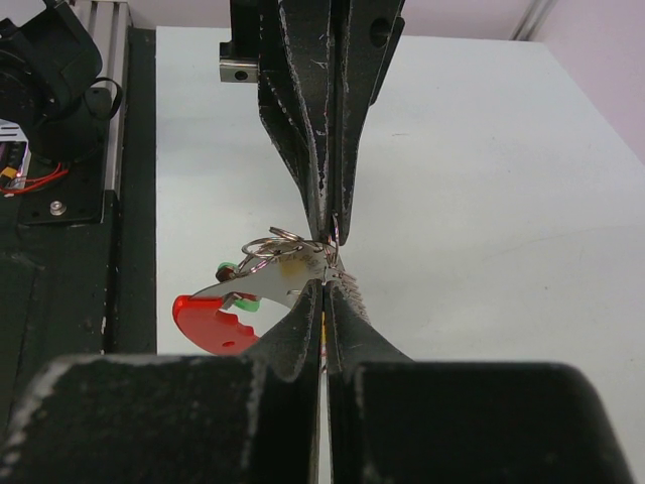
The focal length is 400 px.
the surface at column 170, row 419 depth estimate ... 3 cm.
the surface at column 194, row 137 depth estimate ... 47 cm.
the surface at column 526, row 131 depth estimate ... 58 cm.
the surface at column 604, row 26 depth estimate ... 63 cm.
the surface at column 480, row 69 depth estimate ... 66 cm.
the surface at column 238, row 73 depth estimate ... 20 cm.
